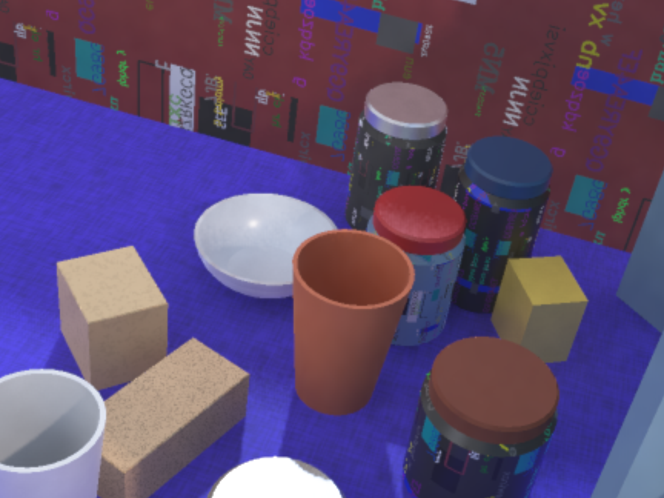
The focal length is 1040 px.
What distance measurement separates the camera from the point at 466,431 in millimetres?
594

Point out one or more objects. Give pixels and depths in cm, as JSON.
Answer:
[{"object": "jar", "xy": [431, 252], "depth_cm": 71.2}, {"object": "block", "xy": [540, 306], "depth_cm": 73.2}]

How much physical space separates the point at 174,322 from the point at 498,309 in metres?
0.24

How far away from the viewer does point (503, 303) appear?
2.559 feet

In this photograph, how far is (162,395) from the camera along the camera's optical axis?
652mm

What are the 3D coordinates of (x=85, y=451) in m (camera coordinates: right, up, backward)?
(-0.124, -0.102, -0.533)

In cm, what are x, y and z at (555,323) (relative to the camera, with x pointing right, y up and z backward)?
(16.3, -5.4, -74.7)

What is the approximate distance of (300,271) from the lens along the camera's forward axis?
2.226 ft

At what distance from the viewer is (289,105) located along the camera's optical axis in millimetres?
1206

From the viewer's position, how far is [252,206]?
2.748ft

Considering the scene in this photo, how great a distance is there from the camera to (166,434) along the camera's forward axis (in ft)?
2.06

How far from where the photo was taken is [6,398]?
1.871 ft
